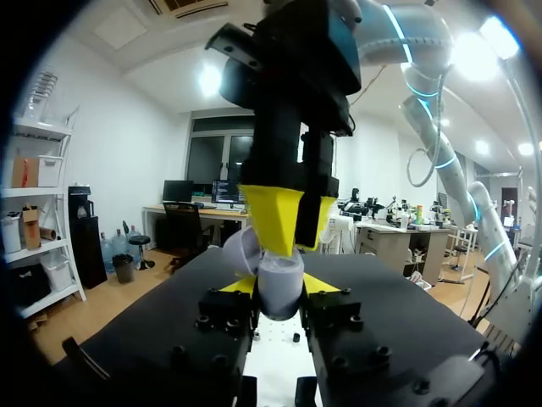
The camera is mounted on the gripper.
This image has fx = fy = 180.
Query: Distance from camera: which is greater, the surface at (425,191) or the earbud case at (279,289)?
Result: The surface at (425,191).
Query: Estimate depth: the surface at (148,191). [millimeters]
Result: Approx. 2226 mm.
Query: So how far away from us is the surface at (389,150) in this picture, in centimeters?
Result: Approx. 246.9 cm.
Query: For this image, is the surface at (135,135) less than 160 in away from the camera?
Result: Yes.
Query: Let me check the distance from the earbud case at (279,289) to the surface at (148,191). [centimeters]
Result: Approx. 296.2 cm.
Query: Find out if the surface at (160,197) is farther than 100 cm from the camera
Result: Yes.
